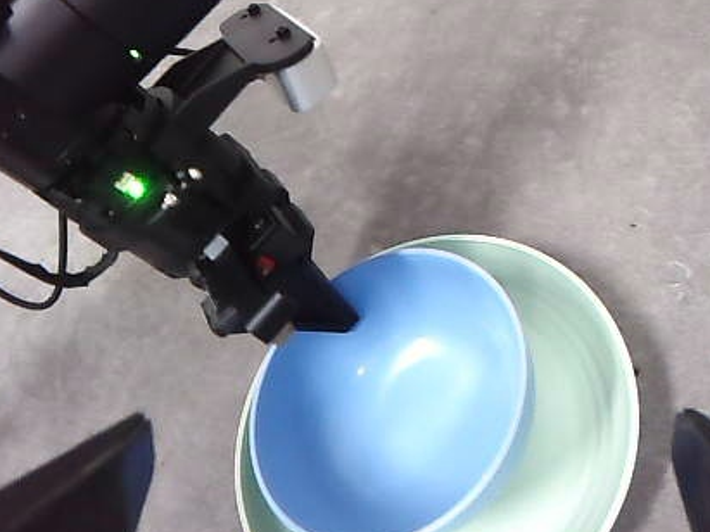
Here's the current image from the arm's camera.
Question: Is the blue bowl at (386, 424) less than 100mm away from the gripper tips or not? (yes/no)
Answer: No

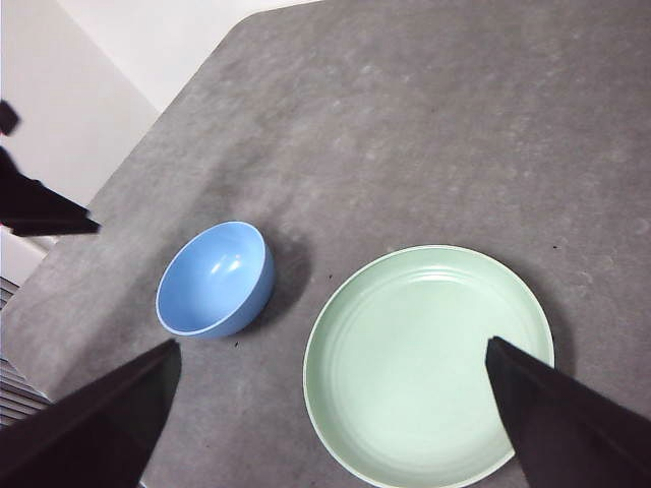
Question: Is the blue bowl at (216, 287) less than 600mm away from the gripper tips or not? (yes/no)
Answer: Yes

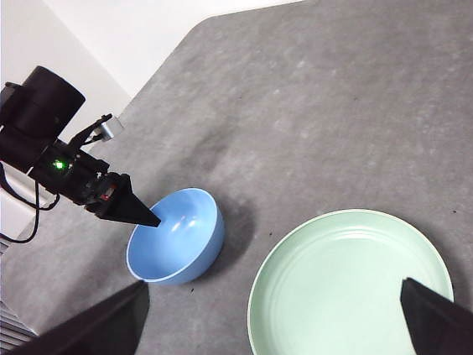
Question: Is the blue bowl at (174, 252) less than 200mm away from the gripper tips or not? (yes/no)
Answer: No

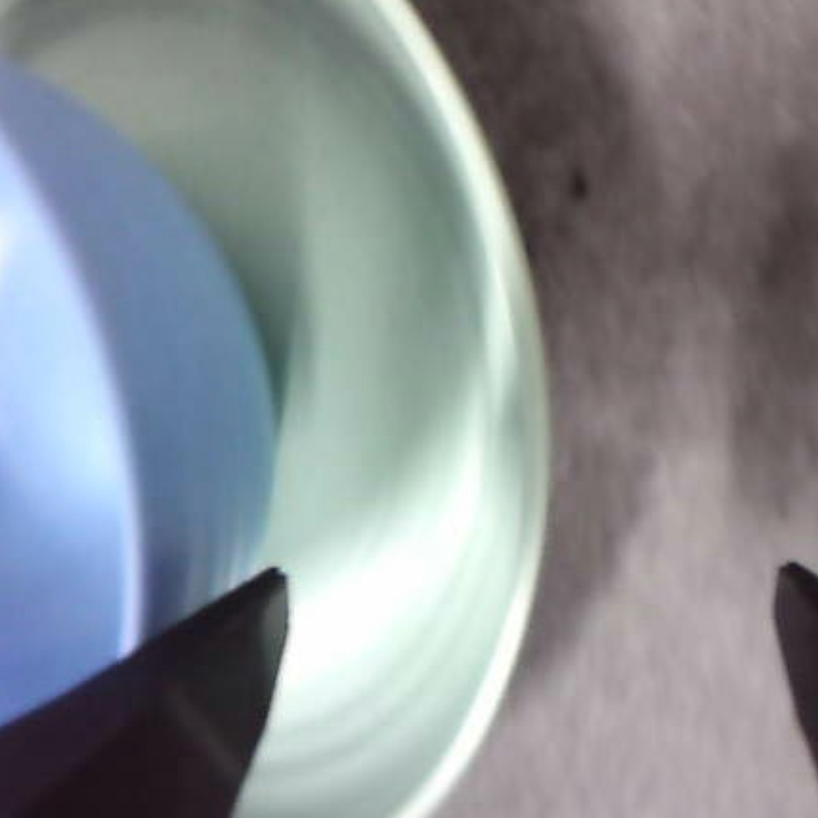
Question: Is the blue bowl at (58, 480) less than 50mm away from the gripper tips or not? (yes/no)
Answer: No

